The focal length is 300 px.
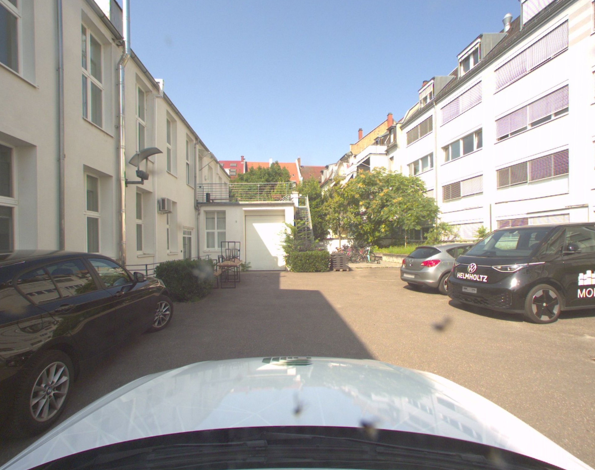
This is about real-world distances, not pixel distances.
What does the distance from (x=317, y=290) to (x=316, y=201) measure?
67.1ft

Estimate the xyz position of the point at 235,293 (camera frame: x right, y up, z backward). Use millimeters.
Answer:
(-1884, -1722, -8908)

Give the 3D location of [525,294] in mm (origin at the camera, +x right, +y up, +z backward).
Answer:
(4209, -1105, -5774)

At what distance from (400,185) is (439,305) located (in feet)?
59.9

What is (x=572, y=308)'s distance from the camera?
5911mm

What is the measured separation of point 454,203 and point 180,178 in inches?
770

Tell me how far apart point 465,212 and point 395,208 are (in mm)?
4768

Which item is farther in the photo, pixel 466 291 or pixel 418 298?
pixel 418 298

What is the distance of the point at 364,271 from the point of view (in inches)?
640

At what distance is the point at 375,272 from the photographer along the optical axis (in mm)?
15717

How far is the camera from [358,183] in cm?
2556

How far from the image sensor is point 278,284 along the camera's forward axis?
10877mm

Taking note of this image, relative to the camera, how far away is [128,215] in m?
9.67

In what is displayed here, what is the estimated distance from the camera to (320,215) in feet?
94.9

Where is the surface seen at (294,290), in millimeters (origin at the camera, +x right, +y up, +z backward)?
(-110, -1728, -9367)

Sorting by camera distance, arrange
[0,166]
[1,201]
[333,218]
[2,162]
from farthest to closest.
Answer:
[333,218] > [0,166] > [2,162] > [1,201]

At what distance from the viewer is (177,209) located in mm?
14332

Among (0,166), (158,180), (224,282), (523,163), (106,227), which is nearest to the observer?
(0,166)

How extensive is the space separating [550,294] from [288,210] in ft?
43.9

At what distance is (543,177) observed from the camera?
65.1ft

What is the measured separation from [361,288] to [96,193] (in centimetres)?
870

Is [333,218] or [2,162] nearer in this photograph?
[2,162]

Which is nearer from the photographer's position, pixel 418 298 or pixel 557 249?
pixel 557 249
